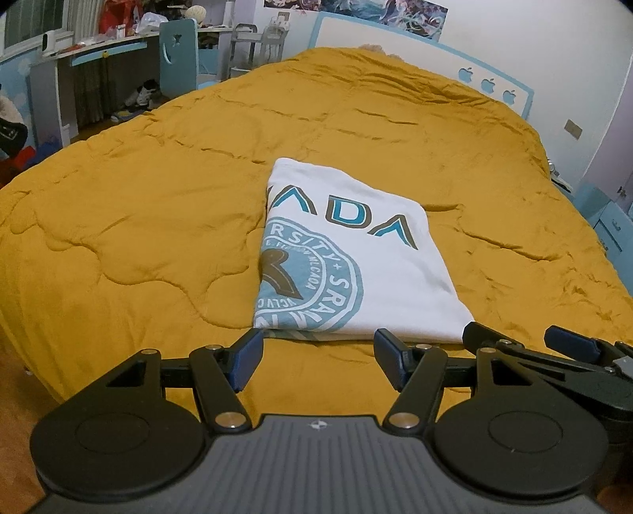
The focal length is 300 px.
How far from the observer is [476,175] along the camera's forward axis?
0.791 metres

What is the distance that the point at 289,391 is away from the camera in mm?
242

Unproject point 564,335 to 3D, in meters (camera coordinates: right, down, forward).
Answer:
(0.211, 0.062, 0.182)

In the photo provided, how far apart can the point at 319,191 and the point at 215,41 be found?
73.65 inches

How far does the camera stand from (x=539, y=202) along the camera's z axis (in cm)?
82.3

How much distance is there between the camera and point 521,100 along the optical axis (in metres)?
1.524

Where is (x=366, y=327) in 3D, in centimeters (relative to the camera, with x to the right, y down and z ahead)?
(5.0, 6.4, 29.1)

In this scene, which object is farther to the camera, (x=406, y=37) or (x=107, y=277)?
(x=406, y=37)

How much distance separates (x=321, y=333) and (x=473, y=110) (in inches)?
70.85

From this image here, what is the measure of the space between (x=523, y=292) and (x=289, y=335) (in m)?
0.433

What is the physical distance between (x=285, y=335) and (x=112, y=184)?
14.46 inches

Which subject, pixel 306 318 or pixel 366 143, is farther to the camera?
pixel 366 143

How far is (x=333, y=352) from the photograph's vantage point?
0.281 metres

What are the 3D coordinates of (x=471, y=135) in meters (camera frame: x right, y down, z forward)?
(0.771, -0.637, 1.242)

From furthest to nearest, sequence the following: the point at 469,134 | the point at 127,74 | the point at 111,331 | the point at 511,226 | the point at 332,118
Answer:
the point at 127,74
the point at 469,134
the point at 332,118
the point at 511,226
the point at 111,331

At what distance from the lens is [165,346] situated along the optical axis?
231mm

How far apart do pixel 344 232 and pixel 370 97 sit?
115.2cm

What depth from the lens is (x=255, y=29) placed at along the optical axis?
4.786 feet

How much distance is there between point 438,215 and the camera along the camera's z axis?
55.5 cm

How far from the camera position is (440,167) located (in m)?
0.755

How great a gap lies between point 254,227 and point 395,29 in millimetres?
2032

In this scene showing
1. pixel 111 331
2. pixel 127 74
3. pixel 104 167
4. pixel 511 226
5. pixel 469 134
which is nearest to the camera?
pixel 111 331

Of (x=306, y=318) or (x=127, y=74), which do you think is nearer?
(x=306, y=318)
